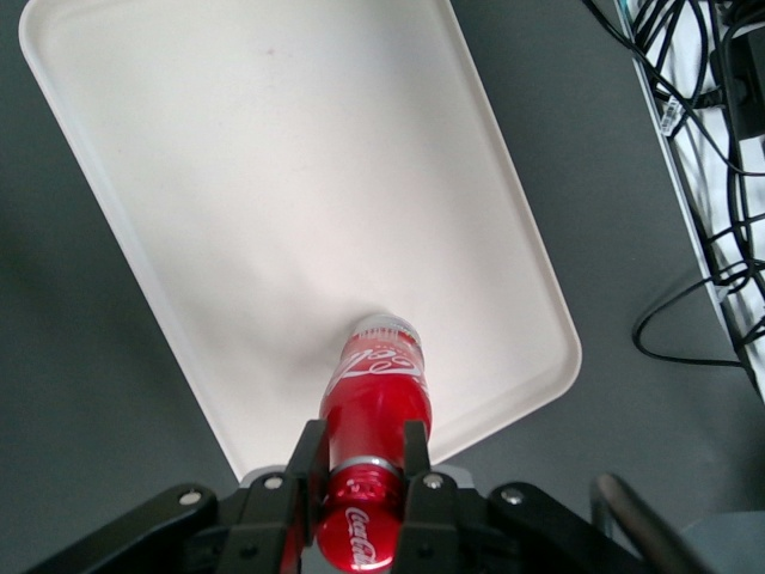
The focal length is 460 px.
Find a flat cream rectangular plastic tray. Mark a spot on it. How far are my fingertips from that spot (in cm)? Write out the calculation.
Where the fingertips would meet: pixel (359, 446), depth ≈ 15.5 cm
Flat cream rectangular plastic tray: pixel (239, 179), depth ≈ 29.0 cm
Forward = object depth - fingertip depth = 29.0 - 15.5 = 13.5 cm
Right of the fingertips ≈ -8.4 cm
Down from the fingertips ≈ -12.1 cm
Total distance = √(forward² + right² + down²) = √(13.5² + (-8.4)² + (-12.1)²) = 20.0 cm
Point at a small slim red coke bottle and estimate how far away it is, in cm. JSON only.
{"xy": [371, 466], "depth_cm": 13.2}
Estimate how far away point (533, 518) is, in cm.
9.3
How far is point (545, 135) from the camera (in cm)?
33.6
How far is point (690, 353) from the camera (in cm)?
37.0
